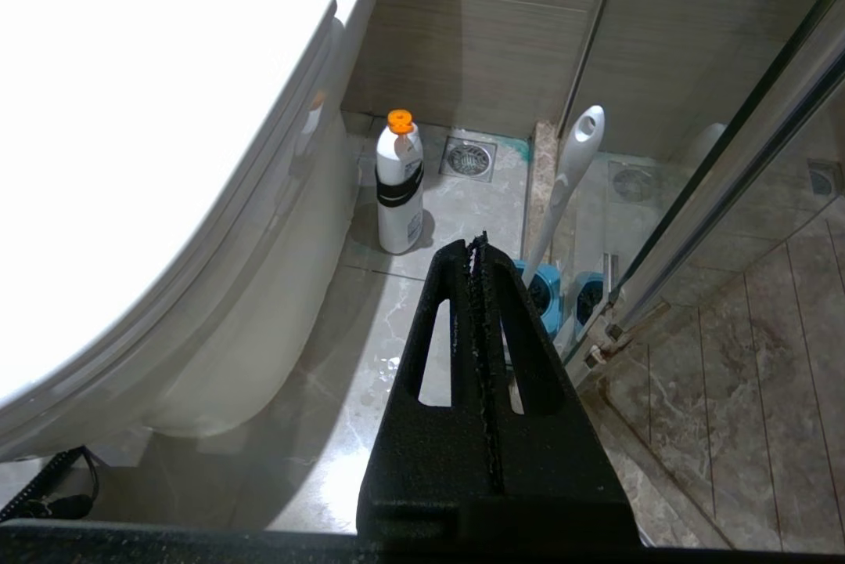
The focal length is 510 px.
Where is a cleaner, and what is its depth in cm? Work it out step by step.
Location: (397, 188)
Opposite edges: (375, 182), (422, 182)
Size in pixels = 422 − 375 = 47 px
Physical size ≈ 6.8 cm
Depth = focal length × physical size / size in pixels = 510 × 6.8 / 47 = 73.8 cm
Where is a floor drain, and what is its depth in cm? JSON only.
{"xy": [469, 158], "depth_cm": 96.5}
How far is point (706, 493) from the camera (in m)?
0.654
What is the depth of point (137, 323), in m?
0.338
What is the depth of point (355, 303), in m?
0.802
